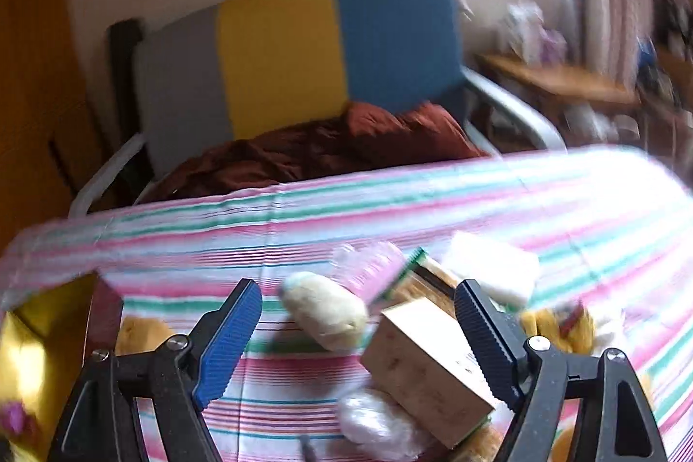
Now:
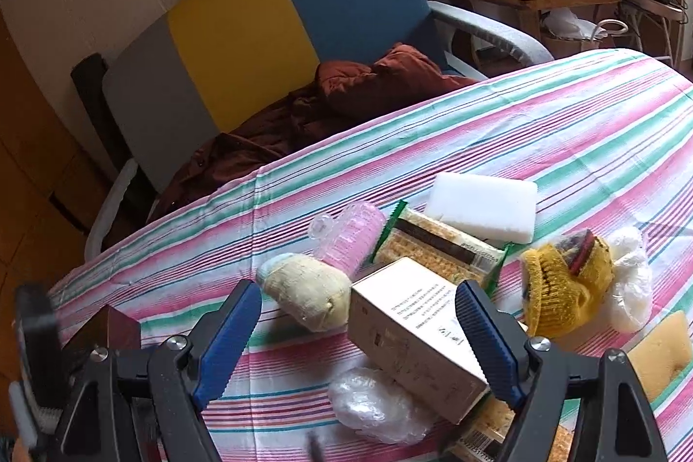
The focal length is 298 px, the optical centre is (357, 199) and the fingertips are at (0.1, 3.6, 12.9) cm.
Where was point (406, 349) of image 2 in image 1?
[422, 374]
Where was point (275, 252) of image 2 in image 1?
[291, 268]
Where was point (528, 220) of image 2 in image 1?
[528, 287]
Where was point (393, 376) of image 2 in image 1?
[398, 400]
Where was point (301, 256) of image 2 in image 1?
[323, 278]
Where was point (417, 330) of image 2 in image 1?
[438, 358]
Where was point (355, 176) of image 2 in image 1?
[375, 217]
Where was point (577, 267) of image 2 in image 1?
[567, 329]
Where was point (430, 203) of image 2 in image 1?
[445, 256]
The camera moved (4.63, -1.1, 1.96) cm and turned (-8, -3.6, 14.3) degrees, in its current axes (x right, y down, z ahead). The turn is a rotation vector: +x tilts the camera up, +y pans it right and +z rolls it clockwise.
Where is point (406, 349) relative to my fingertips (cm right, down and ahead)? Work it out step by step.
Same point in image 1: (422, 374)
Lens distortion: too large to triangulate
Estimated depth ≈ 14.6 cm
Right of the camera ≈ 2.7 cm
Down from the camera ≈ 8.1 cm
Offset = (right, down, depth) - fingertips = (2.7, 8.1, 14.6) - (0.1, 3.6, 12.9) = (2.6, 4.5, 1.7) cm
Between the fingers? no
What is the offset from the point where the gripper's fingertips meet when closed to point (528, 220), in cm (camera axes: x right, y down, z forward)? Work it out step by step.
Same point in image 1: (528, 287)
Lens distortion: too large to triangulate
Estimated depth ≈ 21.1 cm
Right of the camera ≈ 13.8 cm
Down from the camera ≈ 1.7 cm
Offset = (right, down, depth) - fingertips = (13.8, 1.7, 21.1) - (0.1, 3.6, 12.9) = (13.7, -1.9, 8.2) cm
Between the fingers? no
